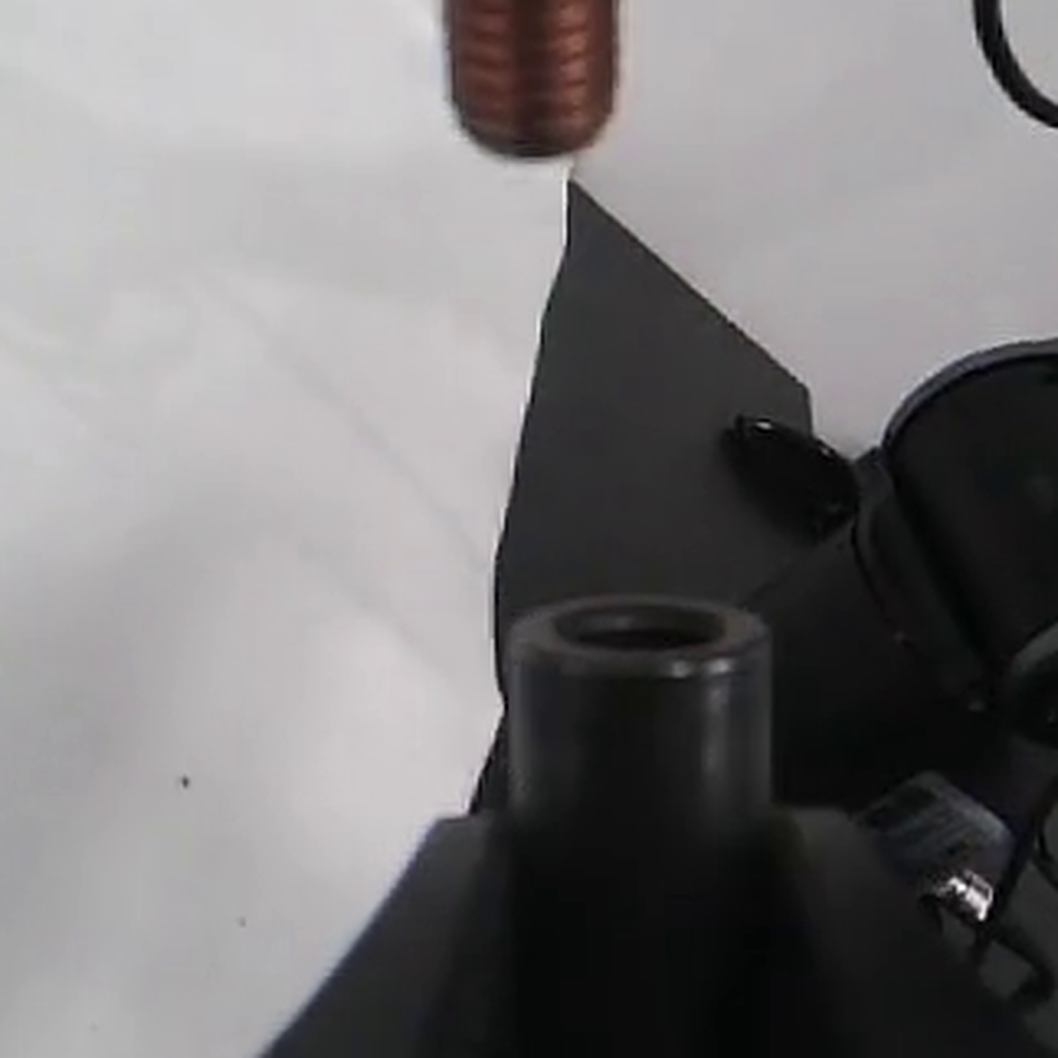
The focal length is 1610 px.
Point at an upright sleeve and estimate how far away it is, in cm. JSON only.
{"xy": [640, 794], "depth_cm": 10.3}
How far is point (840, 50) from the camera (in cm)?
69.9
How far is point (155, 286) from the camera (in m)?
0.44
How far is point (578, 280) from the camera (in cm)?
66.3
